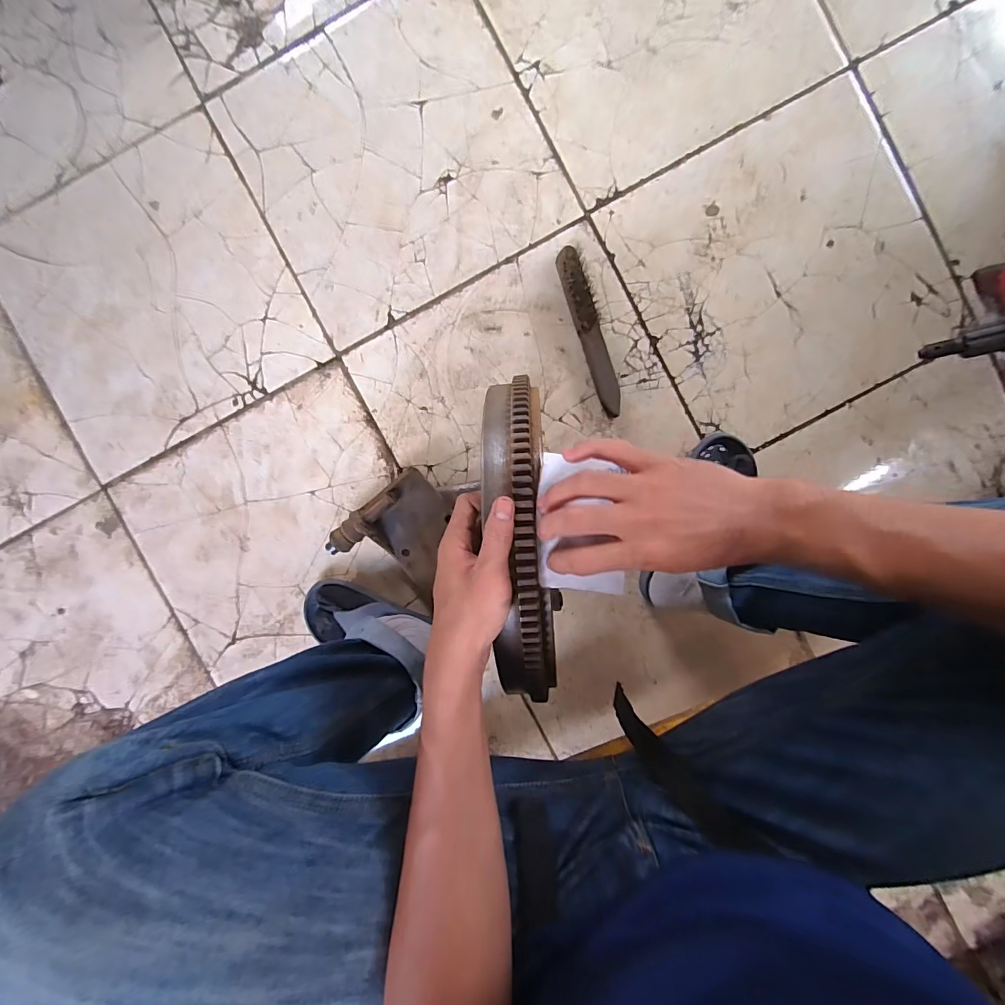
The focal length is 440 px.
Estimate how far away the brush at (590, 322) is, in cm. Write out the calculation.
Opposite edges: (563, 246), (617, 417)
Real size parallel to the image plane ≈ 25.0 cm
Apparent size = √((617 - 563)² + (417 - 246)²) = 179 px
Distance from the camera = focal length · real size / apparent size = 440 · 25.0 / 179 = 61.5 cm
